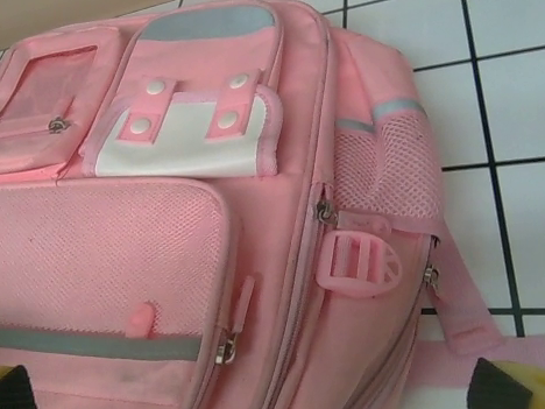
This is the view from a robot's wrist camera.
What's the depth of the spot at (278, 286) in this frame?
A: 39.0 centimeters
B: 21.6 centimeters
B
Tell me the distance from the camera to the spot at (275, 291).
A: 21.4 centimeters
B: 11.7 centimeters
A
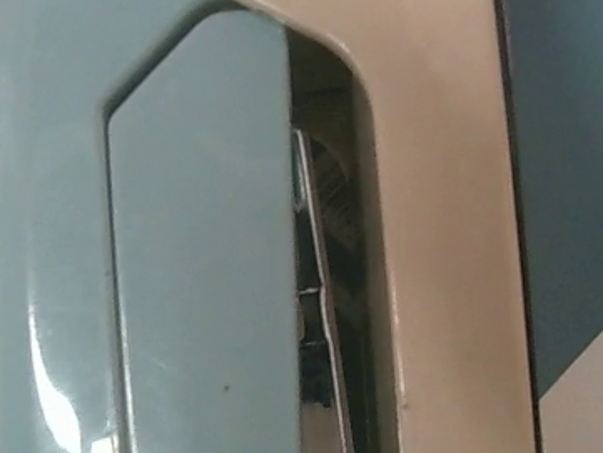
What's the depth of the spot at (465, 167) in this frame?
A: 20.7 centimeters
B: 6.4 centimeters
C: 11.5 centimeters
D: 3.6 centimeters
B
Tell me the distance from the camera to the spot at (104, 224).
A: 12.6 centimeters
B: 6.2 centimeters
B
